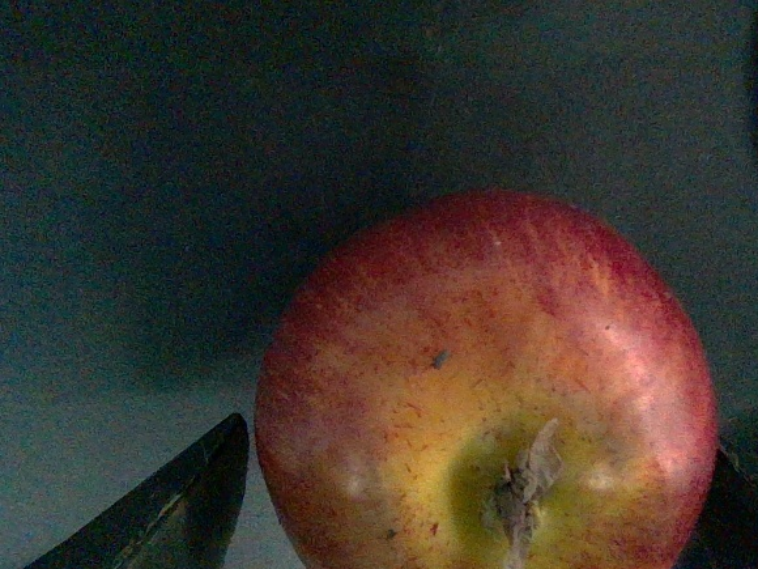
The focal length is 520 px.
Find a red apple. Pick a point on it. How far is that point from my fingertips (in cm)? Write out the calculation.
Where the fingertips would meet: pixel (459, 437), depth ~ 10.0 cm
Red apple: pixel (484, 394), depth ~ 6.5 cm
Forward = object depth - fingertip depth = 6.5 - 10.0 = -3.5 cm
Right of the fingertips ~ 0.0 cm
Down from the fingertips ~ -1.3 cm
Straight-line distance = sqrt(forward**2 + right**2 + down**2) = sqrt((-3.5)**2 + 0.0**2 + (-1.3)**2) = 3.7 cm
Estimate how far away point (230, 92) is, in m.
0.109
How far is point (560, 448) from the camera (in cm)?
6.6
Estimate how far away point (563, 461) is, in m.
0.066
